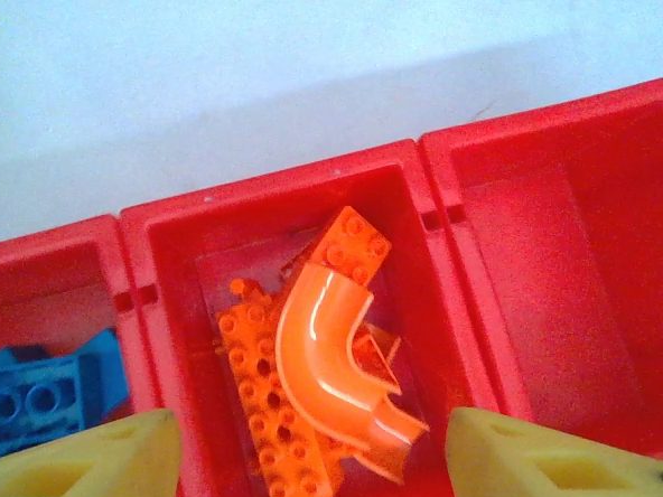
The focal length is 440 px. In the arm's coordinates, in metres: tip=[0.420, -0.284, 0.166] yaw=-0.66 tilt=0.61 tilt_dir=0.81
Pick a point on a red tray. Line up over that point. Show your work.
Red tray: at (271, 191)
Spot straight below the gripper: (298, 385)
Offset right in the picture ≈ -0.009 m
Offset up in the picture ≈ 0.075 m
Picture right, in the arm's axes = (cos(yaw), sin(yaw)) = (cos(-0.66), sin(-0.66)) = (0.790, -0.613)
Picture up, in the arm's axes = (-sin(yaw), cos(yaw)) = (0.613, 0.790)
Move = offset right * picture right + offset up * picture up = -0.009 * (0.790, -0.613) + 0.075 * (0.613, 0.790) = (0.039, 0.065) m
New position = tip + move = (0.420, -0.284) + (0.039, 0.065) = (0.459, -0.219) m
Distance to move = sqrt(0.039^2 + 0.065^2) = 0.076 m
Lined up before the move (within 0.02 m)? 0.076 >= 0.02, so no
